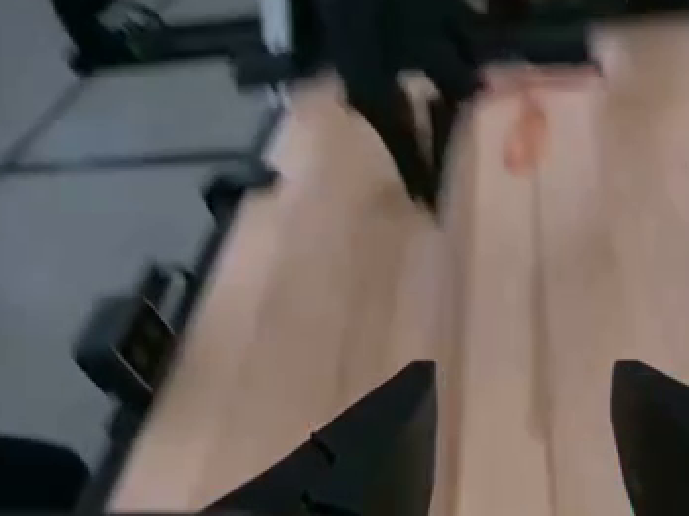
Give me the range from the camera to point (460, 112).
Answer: 32.5 centimeters
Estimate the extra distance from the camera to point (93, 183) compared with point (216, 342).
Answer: 189.2 centimeters
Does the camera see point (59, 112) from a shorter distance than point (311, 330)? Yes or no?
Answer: no
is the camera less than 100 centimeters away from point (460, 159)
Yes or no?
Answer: yes
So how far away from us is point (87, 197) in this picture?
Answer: 225.8 centimeters
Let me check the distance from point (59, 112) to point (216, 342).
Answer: 266.8 centimeters
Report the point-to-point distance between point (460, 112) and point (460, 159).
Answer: 18.1 centimeters
